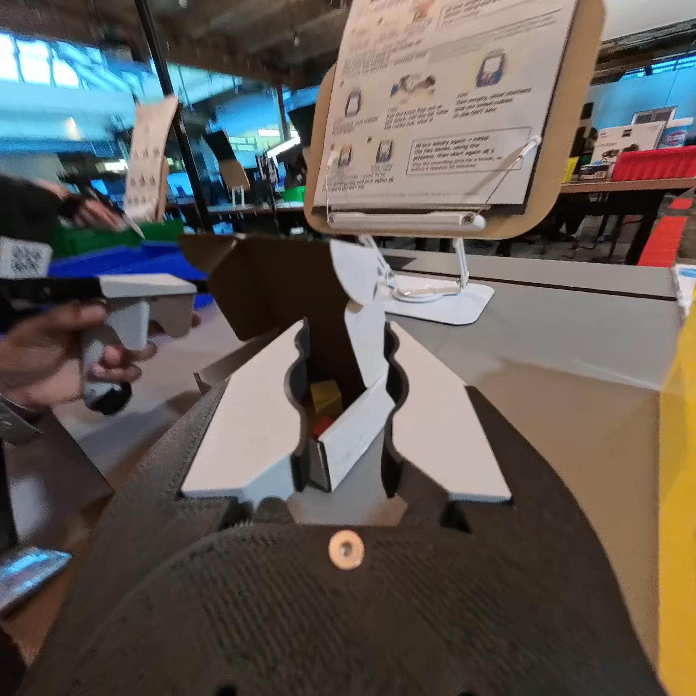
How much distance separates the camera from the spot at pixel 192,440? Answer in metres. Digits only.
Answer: 0.073
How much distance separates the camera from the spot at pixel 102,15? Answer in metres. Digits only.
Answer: 4.341
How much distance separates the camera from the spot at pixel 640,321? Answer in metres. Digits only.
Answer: 0.376
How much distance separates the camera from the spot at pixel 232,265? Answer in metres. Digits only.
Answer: 0.248
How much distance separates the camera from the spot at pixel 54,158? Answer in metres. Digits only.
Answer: 4.840
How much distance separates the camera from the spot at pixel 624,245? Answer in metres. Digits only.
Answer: 2.903
